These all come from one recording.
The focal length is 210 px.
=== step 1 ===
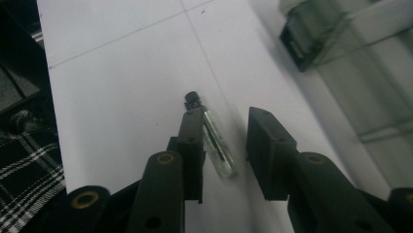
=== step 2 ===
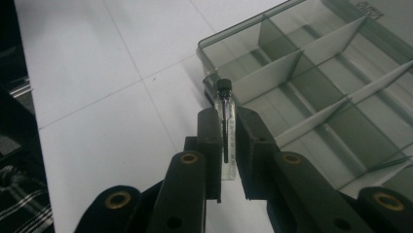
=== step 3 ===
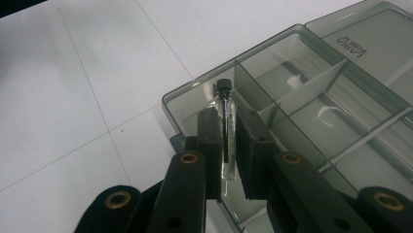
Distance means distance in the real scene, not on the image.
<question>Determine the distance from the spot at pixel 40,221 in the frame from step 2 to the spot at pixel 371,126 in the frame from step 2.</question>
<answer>approximately 27.7 centimetres</answer>
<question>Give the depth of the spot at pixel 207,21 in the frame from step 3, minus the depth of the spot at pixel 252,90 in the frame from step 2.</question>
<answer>7.1 centimetres</answer>
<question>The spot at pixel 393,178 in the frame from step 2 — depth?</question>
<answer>approximately 13.5 centimetres</answer>
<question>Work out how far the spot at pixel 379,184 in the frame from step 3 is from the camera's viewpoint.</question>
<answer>approximately 14.8 centimetres</answer>
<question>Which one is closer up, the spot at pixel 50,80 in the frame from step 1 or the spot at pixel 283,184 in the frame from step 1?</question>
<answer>the spot at pixel 283,184 in the frame from step 1</answer>
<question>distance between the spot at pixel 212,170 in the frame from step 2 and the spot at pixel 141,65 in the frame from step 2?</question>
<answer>approximately 17.3 centimetres</answer>
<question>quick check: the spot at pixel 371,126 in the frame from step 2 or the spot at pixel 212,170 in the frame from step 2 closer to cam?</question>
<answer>the spot at pixel 212,170 in the frame from step 2</answer>
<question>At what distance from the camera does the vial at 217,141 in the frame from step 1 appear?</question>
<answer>approximately 11.6 centimetres</answer>
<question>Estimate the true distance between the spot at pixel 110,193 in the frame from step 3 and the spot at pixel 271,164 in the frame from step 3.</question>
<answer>approximately 5.0 centimetres</answer>
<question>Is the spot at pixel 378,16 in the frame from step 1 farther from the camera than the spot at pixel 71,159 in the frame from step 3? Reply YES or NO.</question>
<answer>NO</answer>
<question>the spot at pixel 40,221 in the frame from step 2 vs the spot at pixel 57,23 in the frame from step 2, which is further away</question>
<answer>the spot at pixel 57,23 in the frame from step 2</answer>
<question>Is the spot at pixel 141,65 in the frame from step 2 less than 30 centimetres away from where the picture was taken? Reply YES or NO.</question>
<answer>YES</answer>
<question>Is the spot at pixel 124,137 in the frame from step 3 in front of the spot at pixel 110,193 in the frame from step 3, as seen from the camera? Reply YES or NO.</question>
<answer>NO</answer>
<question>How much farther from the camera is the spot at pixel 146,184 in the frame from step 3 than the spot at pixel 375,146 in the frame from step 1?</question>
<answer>5.6 centimetres</answer>
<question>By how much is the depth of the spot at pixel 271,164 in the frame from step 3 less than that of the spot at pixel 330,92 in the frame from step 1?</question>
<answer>4.9 centimetres</answer>
